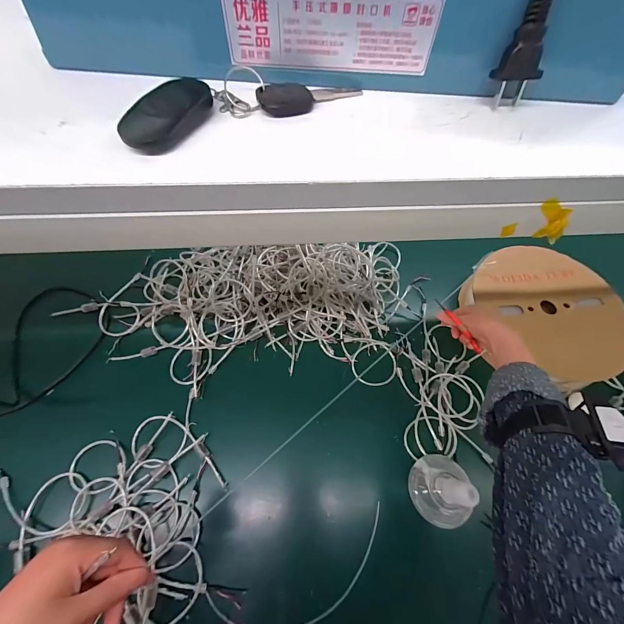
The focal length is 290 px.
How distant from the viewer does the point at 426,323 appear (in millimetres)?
593

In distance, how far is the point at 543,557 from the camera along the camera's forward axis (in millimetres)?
218

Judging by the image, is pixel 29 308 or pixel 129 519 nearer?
pixel 129 519

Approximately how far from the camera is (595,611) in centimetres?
18.3

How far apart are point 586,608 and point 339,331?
42.4 centimetres

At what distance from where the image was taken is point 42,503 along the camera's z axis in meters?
0.42

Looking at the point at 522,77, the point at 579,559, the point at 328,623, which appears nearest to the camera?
the point at 522,77

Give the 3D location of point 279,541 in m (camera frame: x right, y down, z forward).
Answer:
(-0.065, 0.456, 0.576)

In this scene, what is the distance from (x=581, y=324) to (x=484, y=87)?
0.56 meters

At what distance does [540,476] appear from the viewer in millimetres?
253

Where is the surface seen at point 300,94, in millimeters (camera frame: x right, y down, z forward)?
(-8, -144, 192)

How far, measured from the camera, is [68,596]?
0.670ft

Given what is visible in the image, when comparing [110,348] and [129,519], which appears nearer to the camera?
[129,519]

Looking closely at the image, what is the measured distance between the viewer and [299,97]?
0.628 feet

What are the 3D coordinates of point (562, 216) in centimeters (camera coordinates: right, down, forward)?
(16.7, -6.4, 19.4)

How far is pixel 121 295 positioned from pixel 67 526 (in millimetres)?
389

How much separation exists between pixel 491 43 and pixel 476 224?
0.43 m

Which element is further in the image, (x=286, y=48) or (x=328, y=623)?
(x=328, y=623)

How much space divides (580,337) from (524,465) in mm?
430

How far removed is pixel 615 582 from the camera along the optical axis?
19.2 cm

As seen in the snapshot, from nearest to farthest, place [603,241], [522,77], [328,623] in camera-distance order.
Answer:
[522,77] < [328,623] < [603,241]

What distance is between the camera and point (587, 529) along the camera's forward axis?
0.702ft

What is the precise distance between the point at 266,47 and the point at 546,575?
420 mm
